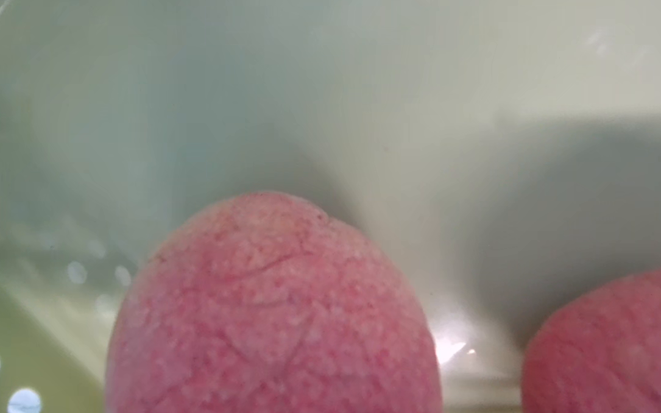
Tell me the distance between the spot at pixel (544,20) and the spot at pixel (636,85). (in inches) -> 1.0
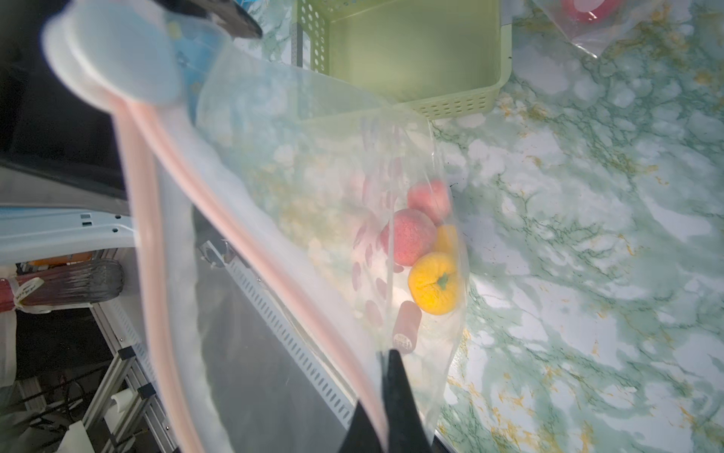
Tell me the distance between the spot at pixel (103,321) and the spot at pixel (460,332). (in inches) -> 36.1
